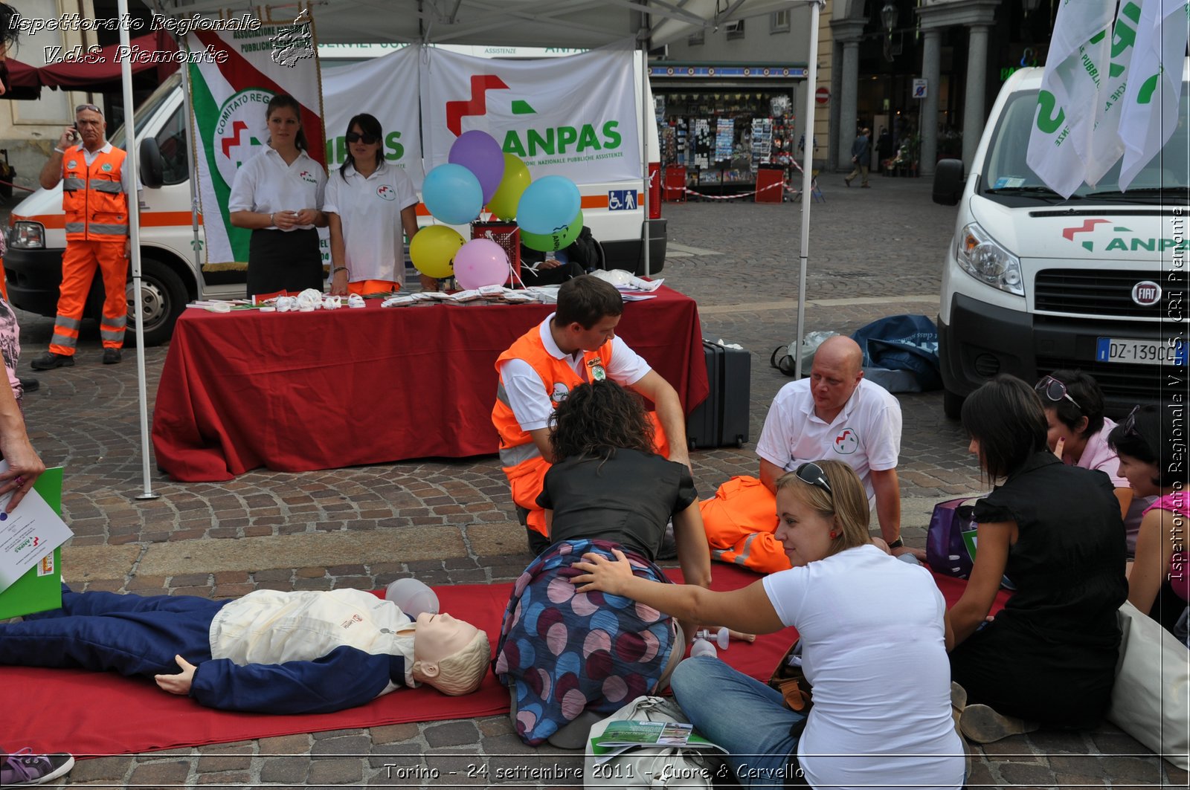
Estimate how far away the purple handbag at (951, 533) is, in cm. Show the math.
Edge pixels: (959, 497), (955, 577)
True size ≈ 34.2 cm
Size in pixels = √((959 - 955)² + (577 - 497)²) = 80 px
Focal length ≈ 1050 px
Depth = focal length · true size / size in pixels = 1050 · 34.2 / 80 = 448.9 cm
